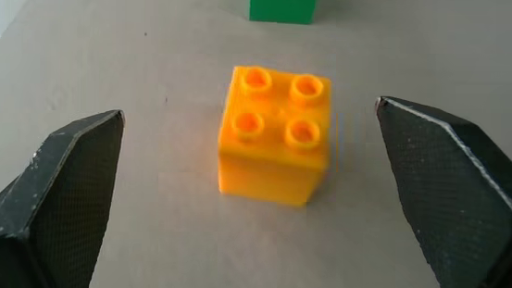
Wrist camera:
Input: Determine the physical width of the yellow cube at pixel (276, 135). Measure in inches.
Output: 1.2 inches
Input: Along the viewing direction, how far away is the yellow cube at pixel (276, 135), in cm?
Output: 10.3 centimetres
